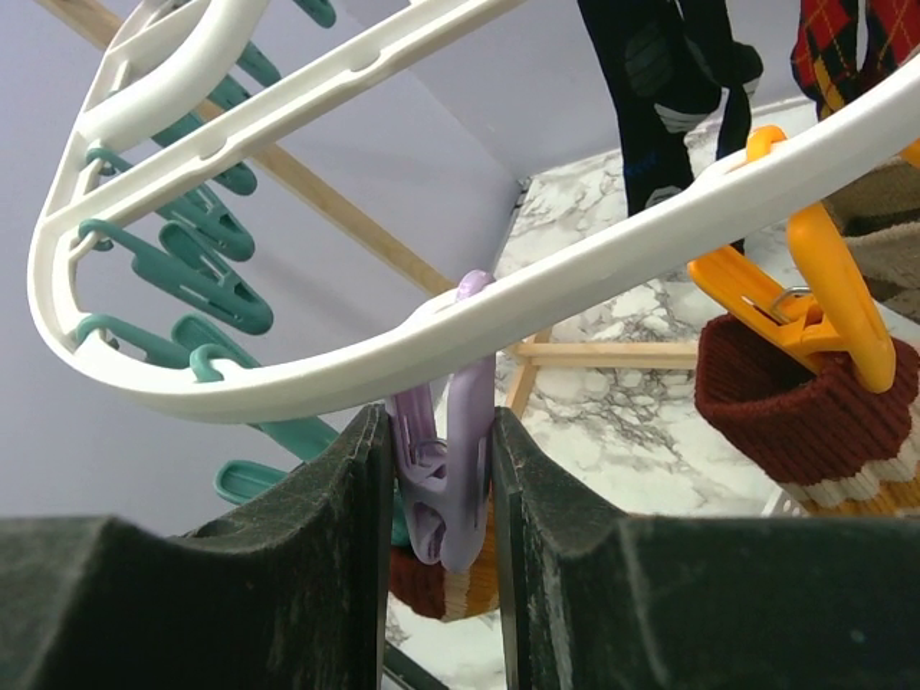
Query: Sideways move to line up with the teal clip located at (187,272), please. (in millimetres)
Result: left 101 millimetres
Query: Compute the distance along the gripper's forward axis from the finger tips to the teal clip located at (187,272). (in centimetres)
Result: about 8.2 centimetres
